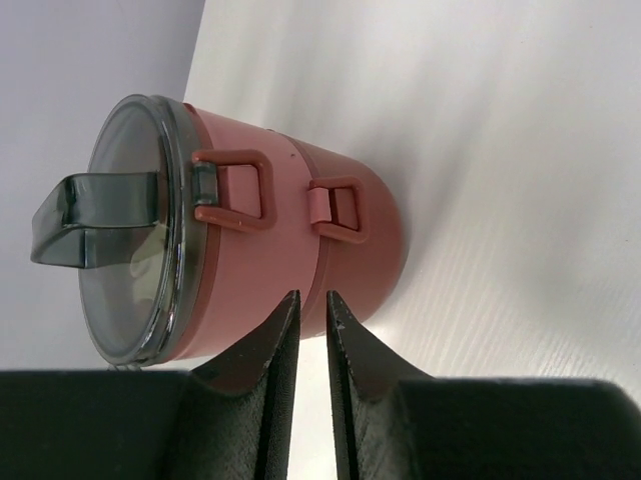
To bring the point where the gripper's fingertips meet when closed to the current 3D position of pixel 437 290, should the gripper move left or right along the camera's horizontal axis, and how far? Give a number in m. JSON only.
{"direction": "right", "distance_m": 0.084}

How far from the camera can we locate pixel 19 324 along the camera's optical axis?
60.6 cm

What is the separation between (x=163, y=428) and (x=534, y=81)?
0.269 m

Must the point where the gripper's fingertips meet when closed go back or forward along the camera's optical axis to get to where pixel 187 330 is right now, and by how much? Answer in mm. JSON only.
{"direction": "forward", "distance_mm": 25}

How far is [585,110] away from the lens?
212 millimetres

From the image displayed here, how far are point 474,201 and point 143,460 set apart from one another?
0.836ft

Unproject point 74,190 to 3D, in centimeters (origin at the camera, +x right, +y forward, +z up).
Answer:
(-10.2, 16.2, 2.2)

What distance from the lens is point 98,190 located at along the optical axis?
162mm

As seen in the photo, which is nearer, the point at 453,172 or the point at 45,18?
the point at 453,172

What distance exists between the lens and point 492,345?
0.789ft

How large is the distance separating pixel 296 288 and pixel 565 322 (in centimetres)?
14.8

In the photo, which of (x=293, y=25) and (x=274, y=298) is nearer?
(x=274, y=298)

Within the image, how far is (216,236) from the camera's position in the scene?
0.546ft

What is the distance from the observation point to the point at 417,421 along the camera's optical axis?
35mm

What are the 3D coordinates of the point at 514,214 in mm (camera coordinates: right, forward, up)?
(117, 236, 17)

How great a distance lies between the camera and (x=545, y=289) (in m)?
0.221

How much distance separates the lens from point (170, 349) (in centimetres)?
17.7

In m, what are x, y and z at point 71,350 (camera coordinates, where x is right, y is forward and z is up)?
(-0.433, 0.676, -0.187)

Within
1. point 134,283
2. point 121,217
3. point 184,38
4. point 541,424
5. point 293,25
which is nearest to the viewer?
point 541,424

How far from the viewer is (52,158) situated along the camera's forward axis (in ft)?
1.819

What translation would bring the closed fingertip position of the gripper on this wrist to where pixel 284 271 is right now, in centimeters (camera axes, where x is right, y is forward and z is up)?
(-1.4, 4.9, 0.6)

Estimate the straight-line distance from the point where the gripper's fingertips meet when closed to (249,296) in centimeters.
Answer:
5.0

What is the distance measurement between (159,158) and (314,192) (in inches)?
3.01

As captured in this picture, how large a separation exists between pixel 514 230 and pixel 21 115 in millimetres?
607

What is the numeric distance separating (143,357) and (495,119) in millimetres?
242

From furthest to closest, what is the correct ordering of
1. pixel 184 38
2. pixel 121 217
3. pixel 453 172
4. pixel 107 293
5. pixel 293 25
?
pixel 184 38, pixel 293 25, pixel 453 172, pixel 107 293, pixel 121 217

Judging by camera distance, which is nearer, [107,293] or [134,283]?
[134,283]
